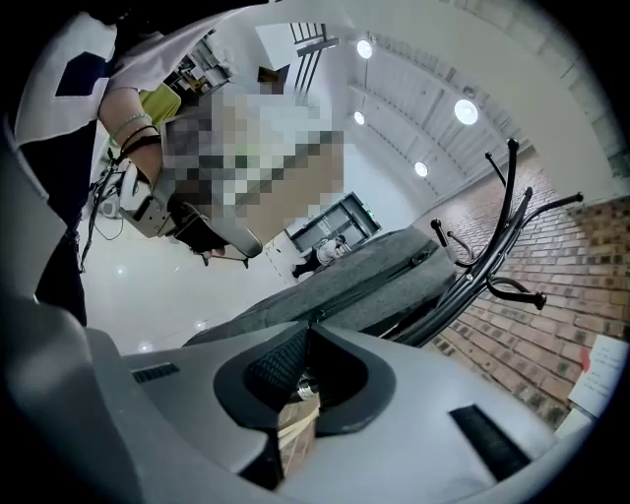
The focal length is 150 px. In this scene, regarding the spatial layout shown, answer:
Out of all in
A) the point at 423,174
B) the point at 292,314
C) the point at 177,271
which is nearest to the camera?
the point at 292,314

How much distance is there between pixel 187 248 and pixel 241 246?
64.22 inches

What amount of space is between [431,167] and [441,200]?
107.6 centimetres

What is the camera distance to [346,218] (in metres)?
4.960

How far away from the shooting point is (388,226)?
4597 millimetres

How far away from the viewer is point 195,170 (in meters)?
0.118

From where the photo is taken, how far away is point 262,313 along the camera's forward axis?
0.147m

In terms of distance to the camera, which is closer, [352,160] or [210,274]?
[210,274]

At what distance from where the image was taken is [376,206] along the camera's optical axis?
4.674 metres

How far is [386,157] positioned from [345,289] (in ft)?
19.935

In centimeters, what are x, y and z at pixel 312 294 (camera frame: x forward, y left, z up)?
(13.7, 0.1, -4.2)

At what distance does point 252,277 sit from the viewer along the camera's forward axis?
200.8 centimetres

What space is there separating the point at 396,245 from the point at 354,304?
0.259 feet

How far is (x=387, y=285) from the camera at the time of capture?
13.5cm

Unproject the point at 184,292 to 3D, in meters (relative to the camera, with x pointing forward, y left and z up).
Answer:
(1.000, 1.084, -0.361)

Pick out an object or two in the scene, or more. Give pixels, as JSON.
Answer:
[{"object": "black rack", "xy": [486, 265]}]

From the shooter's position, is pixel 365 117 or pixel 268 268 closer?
pixel 268 268

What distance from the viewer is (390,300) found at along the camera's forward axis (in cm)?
12.7
